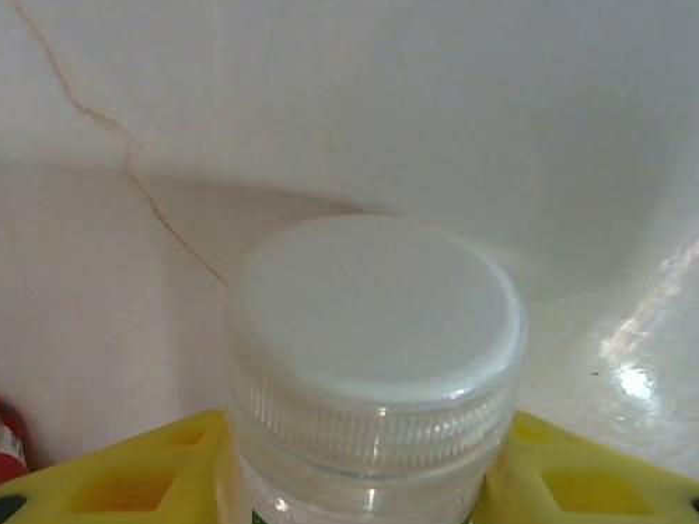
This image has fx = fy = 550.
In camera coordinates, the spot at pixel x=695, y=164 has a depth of 2.8in.
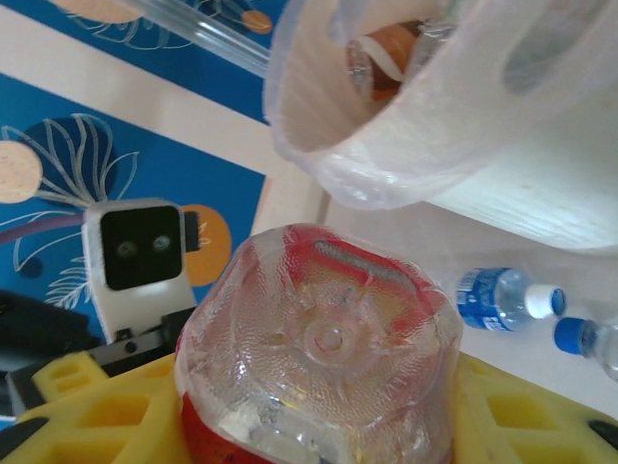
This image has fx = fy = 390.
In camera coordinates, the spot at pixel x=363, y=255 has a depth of 3.4in.
